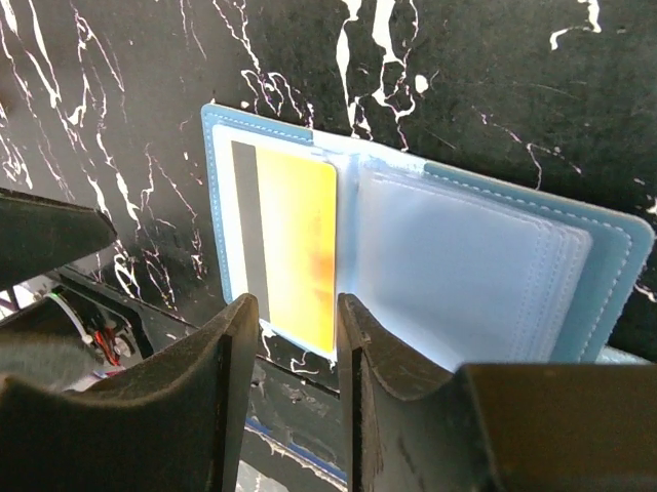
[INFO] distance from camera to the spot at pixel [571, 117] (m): 0.109
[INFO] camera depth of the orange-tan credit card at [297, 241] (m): 0.174
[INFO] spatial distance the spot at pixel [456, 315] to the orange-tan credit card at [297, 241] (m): 0.066
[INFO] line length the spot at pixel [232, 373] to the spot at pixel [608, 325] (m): 0.097
